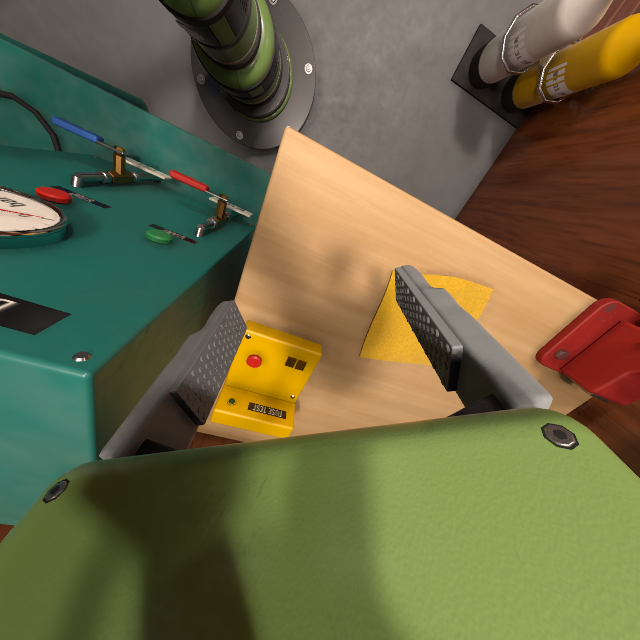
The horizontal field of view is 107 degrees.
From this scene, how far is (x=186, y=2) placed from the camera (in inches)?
14.74

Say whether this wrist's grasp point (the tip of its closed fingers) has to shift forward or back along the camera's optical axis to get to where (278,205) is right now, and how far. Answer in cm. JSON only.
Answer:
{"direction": "forward", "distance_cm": 12.3}

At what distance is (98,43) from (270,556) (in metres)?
1.428

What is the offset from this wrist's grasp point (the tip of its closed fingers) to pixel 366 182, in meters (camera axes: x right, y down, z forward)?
(0.054, -0.138, 0.114)

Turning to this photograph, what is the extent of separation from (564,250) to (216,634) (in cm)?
92.8

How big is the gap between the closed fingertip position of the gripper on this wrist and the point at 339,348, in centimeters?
24.2

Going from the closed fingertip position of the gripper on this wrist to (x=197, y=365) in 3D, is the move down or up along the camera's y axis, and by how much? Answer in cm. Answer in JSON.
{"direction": "down", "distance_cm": 3.2}

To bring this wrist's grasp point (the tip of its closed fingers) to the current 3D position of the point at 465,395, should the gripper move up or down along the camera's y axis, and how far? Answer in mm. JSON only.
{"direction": "down", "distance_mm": 38}

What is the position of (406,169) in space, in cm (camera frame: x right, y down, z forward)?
(36.8, -64.1, 100.7)

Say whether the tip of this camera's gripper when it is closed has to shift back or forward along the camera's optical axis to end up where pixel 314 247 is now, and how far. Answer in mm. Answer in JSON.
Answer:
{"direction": "forward", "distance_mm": 149}

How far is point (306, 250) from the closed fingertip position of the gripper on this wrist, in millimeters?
168

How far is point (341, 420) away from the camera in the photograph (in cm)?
47.1

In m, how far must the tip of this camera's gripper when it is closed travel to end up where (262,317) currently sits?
0.214

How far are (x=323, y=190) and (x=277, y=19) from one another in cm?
95.2

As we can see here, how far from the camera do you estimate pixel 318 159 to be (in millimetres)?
248

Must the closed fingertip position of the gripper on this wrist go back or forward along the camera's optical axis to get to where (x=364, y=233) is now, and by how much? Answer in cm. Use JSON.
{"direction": "forward", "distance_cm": 14.2}

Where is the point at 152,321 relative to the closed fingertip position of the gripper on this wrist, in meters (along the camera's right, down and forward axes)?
(-0.130, 0.014, 0.042)

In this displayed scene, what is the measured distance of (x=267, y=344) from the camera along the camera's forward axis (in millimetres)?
334

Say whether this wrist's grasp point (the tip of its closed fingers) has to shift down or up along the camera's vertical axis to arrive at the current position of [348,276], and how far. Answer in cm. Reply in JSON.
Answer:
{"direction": "up", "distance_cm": 4.5}

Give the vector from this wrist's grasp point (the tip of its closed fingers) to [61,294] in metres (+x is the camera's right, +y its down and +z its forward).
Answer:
(-0.181, -0.005, 0.023)
